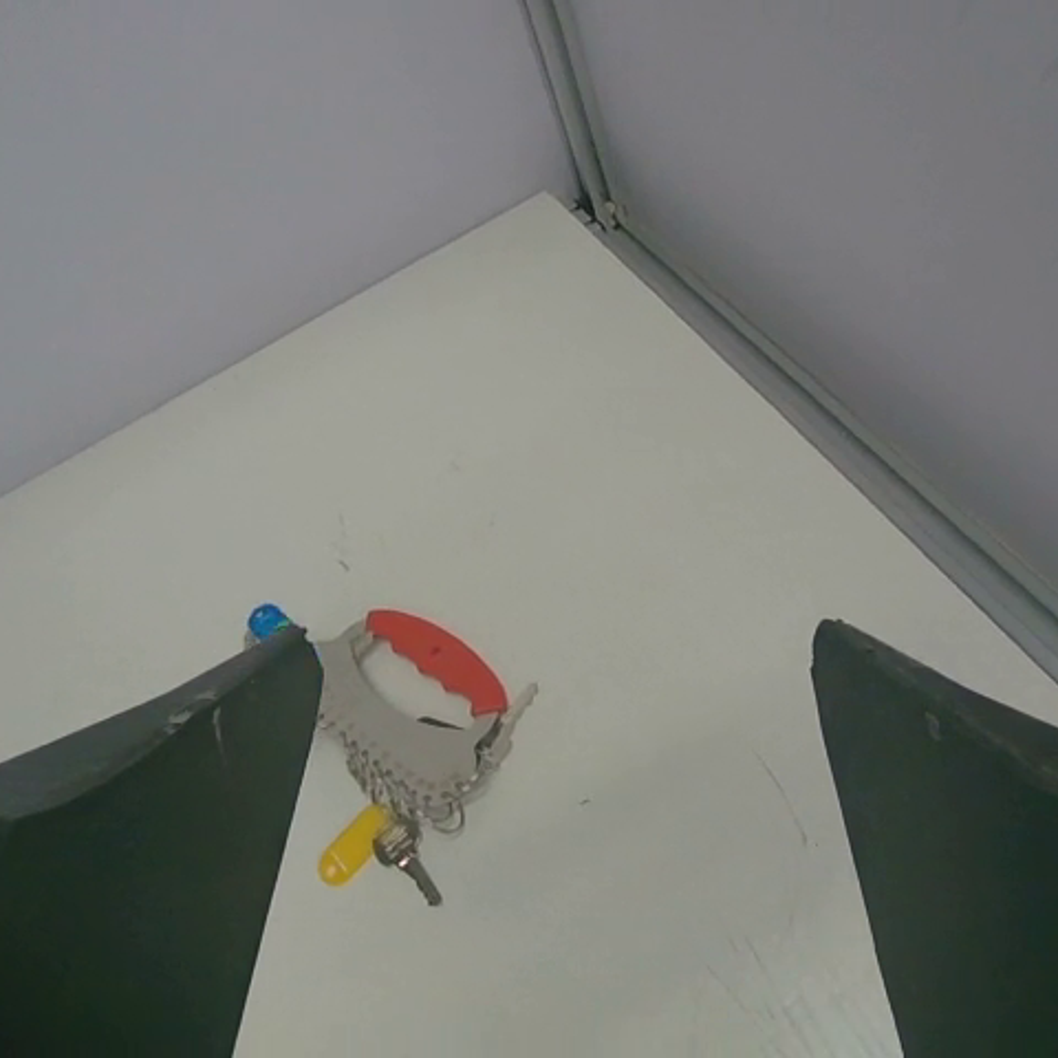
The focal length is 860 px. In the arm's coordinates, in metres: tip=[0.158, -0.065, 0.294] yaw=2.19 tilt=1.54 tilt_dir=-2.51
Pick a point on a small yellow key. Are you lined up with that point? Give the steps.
Small yellow key: at (351, 849)
Where the gripper would land, going straight down: (757, 968)
Gap right in the image: about -0.202 m
Gap up in the image: about 0.068 m
Image right, in the arm's axes = (cos(yaw), sin(yaw)) = (cos(2.19), sin(2.19)) = (-0.580, 0.814)
Image up, in the arm's axes = (-sin(yaw), cos(yaw)) = (-0.814, -0.580)
Move = gap right * image right + gap up * image up = -0.202 * (-0.580, 0.814) + 0.068 * (-0.814, -0.580) = (0.062, -0.204) m
New position = tip + move = (0.158, -0.065) + (0.062, -0.204) = (0.220, -0.269) m
Distance to move = sqrt(0.062^2 + (-0.204)^2) = 0.213 m
Lined up (within 0.02 m)? 0.213 >= 0.02, so no
